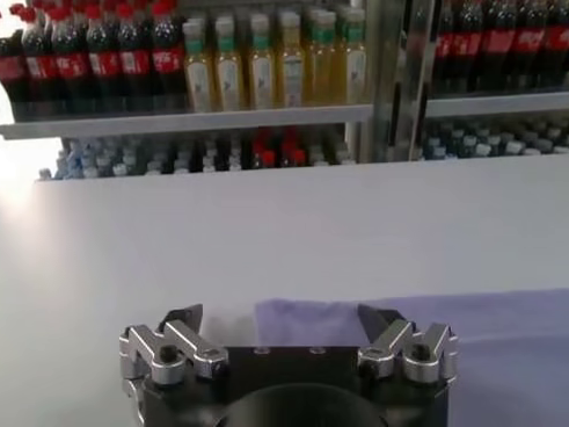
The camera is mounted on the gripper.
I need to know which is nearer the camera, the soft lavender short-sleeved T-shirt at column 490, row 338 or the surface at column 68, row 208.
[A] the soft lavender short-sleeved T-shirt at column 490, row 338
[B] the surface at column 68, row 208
[A] the soft lavender short-sleeved T-shirt at column 490, row 338
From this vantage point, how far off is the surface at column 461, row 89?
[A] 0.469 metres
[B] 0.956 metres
[B] 0.956 metres
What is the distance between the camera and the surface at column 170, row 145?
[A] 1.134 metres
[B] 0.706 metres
[A] 1.134 metres
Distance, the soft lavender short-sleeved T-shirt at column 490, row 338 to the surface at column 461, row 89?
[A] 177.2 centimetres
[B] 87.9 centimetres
[B] 87.9 centimetres
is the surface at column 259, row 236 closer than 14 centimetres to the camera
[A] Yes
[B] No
[B] No
